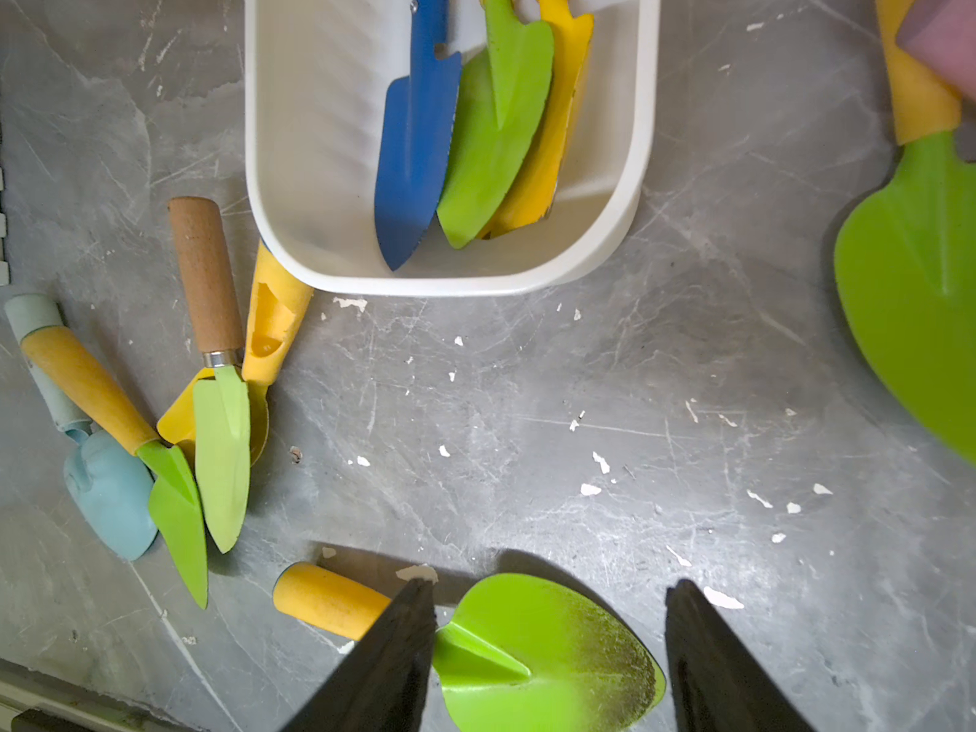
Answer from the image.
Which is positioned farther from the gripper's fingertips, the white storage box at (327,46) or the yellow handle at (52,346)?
the yellow handle
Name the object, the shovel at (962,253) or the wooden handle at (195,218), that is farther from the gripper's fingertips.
the wooden handle
